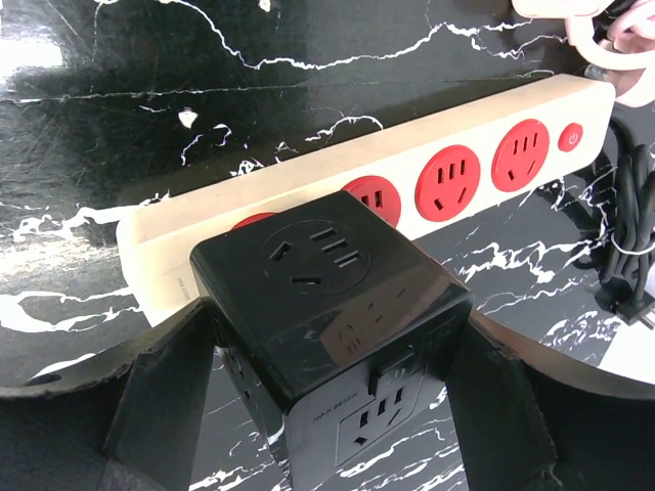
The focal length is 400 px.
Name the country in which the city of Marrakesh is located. Marrakesh is located in Morocco.
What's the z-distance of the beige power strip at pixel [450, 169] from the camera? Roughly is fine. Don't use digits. eighteen centimetres
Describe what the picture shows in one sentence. A gripper holds a black cube-shaped socket adapter over a cream power strip with red outlets on a black marble-patterned surface.
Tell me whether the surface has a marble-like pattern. Yes, it does.
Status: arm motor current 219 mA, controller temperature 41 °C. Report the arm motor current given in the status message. The arm motor current is 219 mA.
